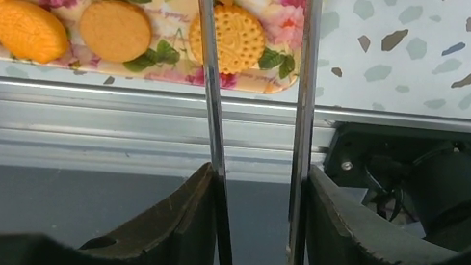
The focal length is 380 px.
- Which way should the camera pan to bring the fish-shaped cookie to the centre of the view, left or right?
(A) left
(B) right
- A
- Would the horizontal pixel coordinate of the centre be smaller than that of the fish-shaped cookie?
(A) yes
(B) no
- B
